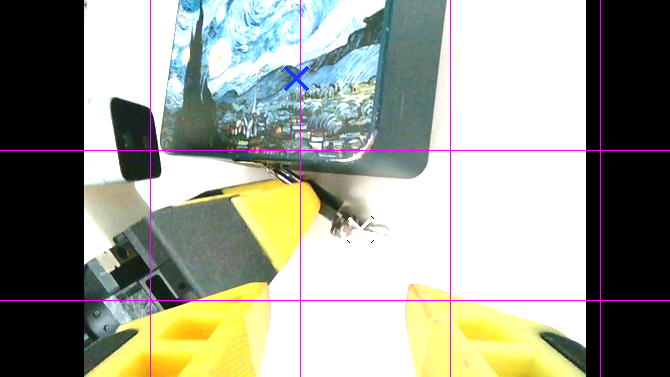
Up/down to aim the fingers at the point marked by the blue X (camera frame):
up
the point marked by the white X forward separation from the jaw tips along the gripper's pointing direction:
101 mm
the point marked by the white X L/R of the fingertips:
right
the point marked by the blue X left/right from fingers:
left by 20 mm
